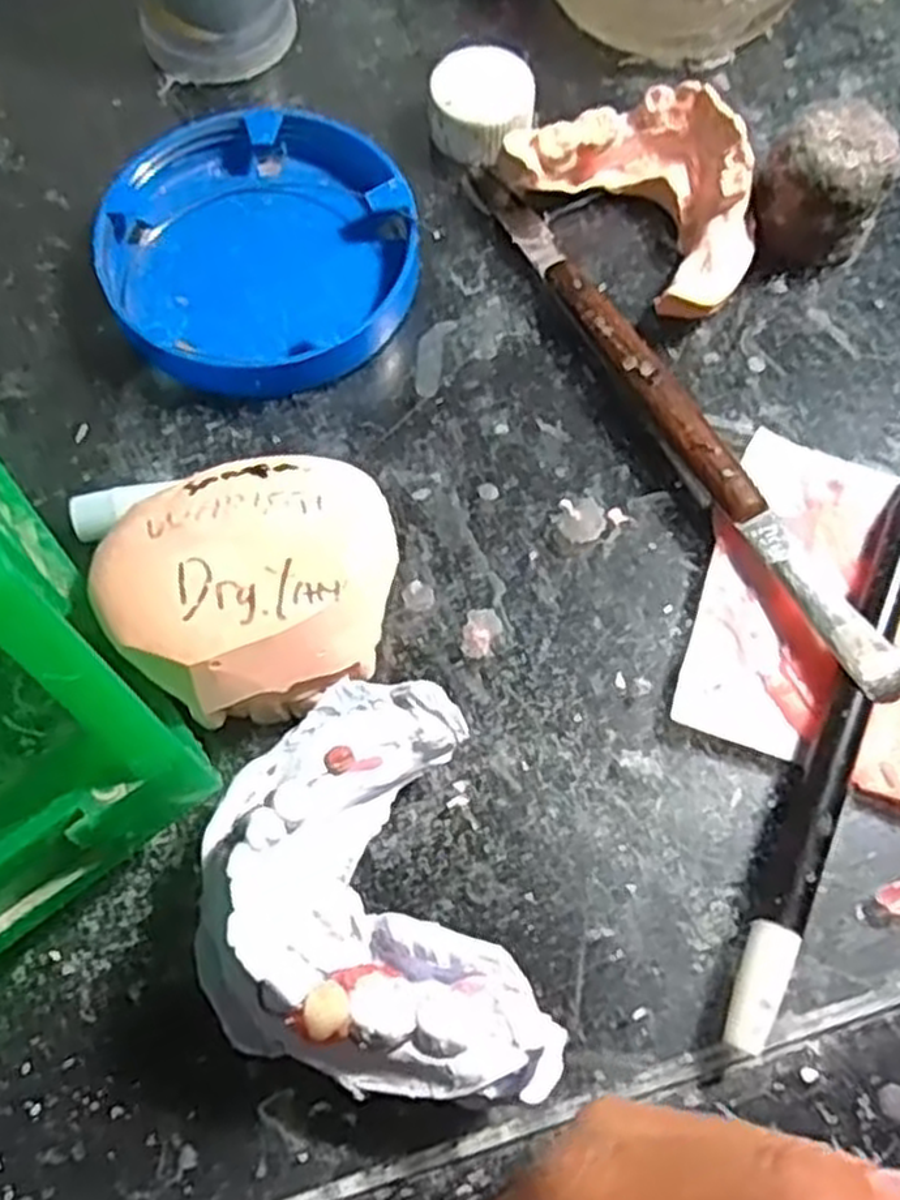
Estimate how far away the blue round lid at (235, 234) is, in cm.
24.9
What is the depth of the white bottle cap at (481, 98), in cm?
26.4
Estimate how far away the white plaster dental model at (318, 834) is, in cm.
18.1
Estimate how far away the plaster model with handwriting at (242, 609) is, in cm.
20.7
